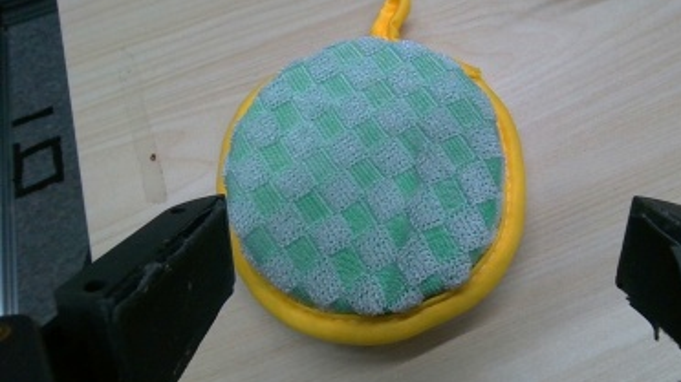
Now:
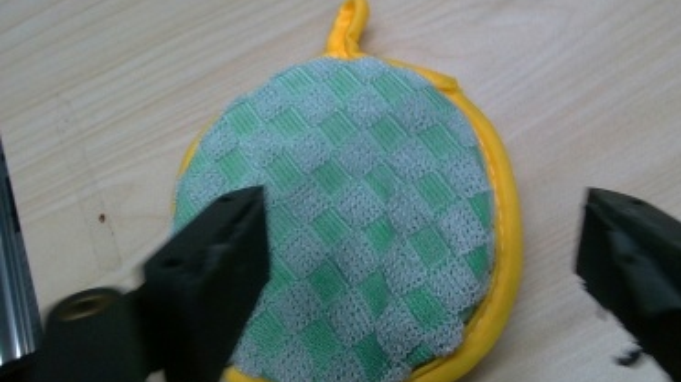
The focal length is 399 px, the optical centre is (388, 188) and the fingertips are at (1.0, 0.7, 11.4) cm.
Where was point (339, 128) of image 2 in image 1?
[380, 94]
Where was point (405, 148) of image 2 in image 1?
[435, 115]
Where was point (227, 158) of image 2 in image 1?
[282, 108]
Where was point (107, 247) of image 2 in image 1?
[155, 183]
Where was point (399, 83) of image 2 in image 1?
[434, 63]
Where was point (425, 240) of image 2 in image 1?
[446, 189]
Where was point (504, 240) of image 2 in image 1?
[510, 204]
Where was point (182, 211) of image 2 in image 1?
[238, 148]
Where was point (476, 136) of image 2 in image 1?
[495, 113]
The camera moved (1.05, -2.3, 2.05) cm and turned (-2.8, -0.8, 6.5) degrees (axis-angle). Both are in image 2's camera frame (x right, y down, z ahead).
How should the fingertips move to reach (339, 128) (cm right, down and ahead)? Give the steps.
Same point in image 1: (380, 94)
Lens distortion: small
Corrected for the turn = (380, 94) rotated by (2.8, 0.8, -6.5) degrees = (374, 74)
Parallax in y = 74 − 128 = -54 px
Pixels from centre = 74 − 188 = -114 px
Depth = (focal length × move down − pixels from centre × move ahead) ÷ parallax = (399 × (-2.3) − (-114) × 2.05) ÷ (-54) = (-917.7 − (-233.7)) ÷ (-54) = -684 ÷ (-54) = 12.7 cm
Right of the camera = (x − centre x) × depth ÷ focal length = (339 − 388) × 12.7 ÷ 399 = -1.6 cm
Down from the camera = (y − centre y) × depth ÷ focal length = (128 − 188) × 12.7 ÷ 399 = -1.9 cm
From the fingertips = (right, down, depth) − fingertips = (-1.6, -1.9, 12.7) − (1.0, 0.7, 11.4) = (-2.6, -2.6, 1.3) cm
Is that point where the fingertips would close? no
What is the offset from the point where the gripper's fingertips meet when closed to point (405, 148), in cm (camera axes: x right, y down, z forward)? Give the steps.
Same point in image 1: (435, 115)
Lens distortion: small
Corrected for the turn = (435, 115) rotated by (2.8, 0.8, -6.5) degrees = (431, 89)
Parallax in y = 89 − 148 = -59 px
Pixels from centre = 89 − 188 = -99 px
Depth = (focal length × move down − pixels from centre × move ahead) ÷ parallax = (399 × (-2.3) − (-99) × 2.05) ÷ (-59) = (-917.7 − (-202.95)) ÷ (-59) = -714.75 ÷ (-59) = 12.1 cm
Right of the camera = (x − centre x) × depth ÷ focal length = (405 − 388) × 12.1 ÷ 399 = 0.5 cm
Down from the camera = (y − centre y) × depth ÷ focal length = (148 − 188) × 12.1 ÷ 399 = -1.2 cm
From the fingertips = (right, down, depth) − fingertips = (0.5, -1.2, 12.1) − (1.0, 0.7, 11.4) = (-0.5, -1.9, 0.7) cm
Is that point where the fingertips would close? maybe
